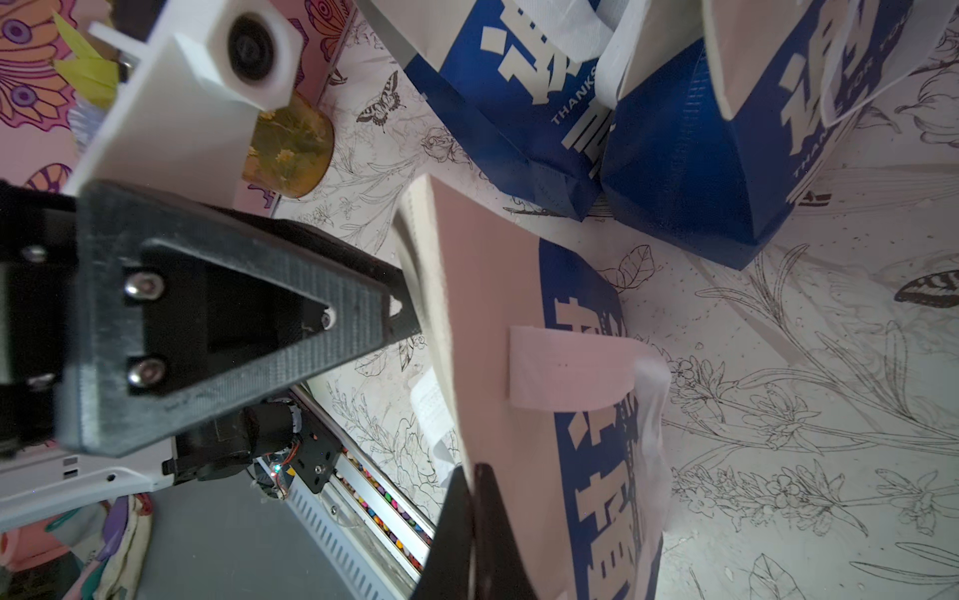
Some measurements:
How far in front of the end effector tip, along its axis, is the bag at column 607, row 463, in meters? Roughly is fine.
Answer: 0.05 m
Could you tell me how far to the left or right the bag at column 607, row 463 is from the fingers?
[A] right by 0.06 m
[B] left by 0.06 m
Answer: A
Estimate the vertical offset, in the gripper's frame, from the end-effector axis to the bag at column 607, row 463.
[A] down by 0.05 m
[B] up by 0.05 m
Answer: A
